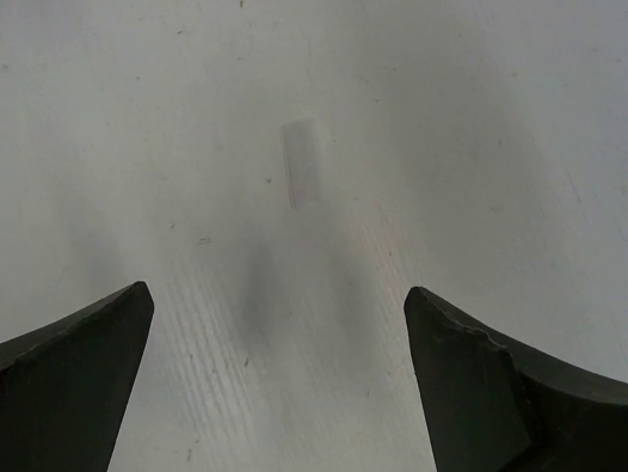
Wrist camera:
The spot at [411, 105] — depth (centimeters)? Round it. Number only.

24

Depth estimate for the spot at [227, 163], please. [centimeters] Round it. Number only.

24

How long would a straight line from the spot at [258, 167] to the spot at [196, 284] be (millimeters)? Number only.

69

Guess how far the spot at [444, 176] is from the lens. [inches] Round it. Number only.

10

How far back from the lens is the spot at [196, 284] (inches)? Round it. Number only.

9

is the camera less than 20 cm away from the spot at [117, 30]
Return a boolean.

False

